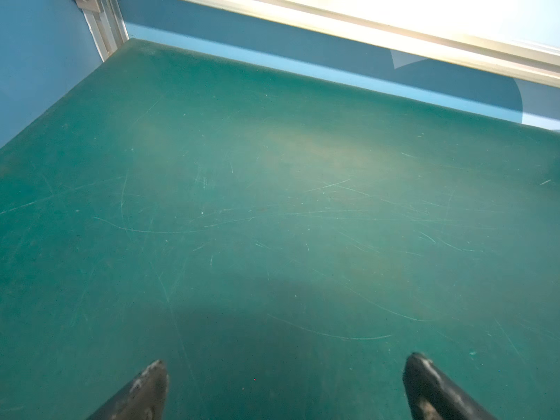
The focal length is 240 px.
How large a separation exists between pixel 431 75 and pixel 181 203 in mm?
380

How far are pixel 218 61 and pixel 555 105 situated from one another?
19.79 inches

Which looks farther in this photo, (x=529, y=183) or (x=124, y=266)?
(x=529, y=183)

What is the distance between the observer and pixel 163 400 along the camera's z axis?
8.6 cm

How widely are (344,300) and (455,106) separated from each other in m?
0.369

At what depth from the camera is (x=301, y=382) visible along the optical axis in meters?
0.133

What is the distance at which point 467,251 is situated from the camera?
209mm

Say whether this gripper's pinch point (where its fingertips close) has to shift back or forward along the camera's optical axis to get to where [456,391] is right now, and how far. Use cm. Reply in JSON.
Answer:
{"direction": "back", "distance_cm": 2.3}

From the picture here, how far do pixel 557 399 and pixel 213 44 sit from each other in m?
0.474

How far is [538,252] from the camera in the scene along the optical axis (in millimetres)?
220

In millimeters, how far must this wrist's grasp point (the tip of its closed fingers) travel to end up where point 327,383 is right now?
66

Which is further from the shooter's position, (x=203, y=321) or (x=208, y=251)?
(x=208, y=251)

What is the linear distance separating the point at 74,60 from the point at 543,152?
0.623 m

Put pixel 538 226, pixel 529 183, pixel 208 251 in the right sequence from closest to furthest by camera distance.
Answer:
pixel 208 251
pixel 538 226
pixel 529 183

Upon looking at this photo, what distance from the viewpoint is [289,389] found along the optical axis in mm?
131

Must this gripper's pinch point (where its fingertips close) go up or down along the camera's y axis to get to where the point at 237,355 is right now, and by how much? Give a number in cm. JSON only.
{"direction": "down", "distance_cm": 2.6}

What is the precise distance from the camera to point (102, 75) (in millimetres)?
296

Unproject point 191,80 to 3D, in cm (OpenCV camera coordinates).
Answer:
(-11.2, -15.2, 31.5)

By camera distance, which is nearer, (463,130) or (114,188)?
(114,188)

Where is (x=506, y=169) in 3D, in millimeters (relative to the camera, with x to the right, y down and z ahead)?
(287, -48, 294)

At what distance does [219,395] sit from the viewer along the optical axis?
0.410 ft

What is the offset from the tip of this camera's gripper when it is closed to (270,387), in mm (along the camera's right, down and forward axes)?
(-7, 39, 40)

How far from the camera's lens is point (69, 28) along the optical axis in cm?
29.9

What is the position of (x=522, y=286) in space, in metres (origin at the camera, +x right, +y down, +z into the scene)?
(0.211, 0.062, 0.194)

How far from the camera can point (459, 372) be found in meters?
0.147

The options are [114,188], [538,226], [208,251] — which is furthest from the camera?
[538,226]

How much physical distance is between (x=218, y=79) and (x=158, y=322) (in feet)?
0.952
